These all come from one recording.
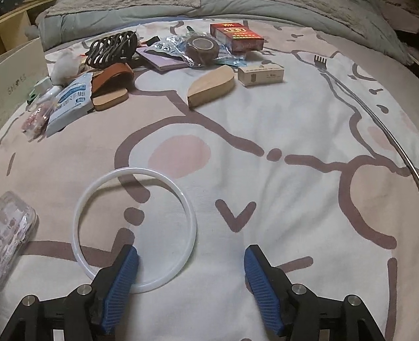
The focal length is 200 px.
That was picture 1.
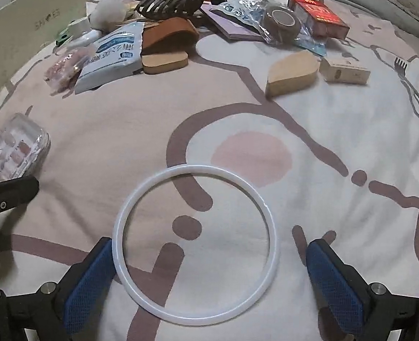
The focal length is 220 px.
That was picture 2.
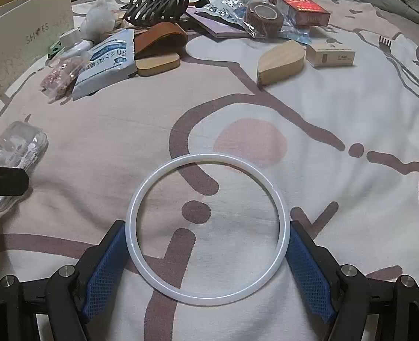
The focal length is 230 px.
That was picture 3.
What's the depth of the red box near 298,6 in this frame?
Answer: Approx. 22.3 cm
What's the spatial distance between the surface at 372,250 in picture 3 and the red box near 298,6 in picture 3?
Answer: Approx. 28.5 cm
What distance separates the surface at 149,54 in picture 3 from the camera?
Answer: Approx. 19.6 cm
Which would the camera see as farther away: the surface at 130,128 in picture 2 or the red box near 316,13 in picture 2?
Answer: The red box near 316,13 in picture 2
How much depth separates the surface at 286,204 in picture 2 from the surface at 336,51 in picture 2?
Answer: Approx. 11.2 cm
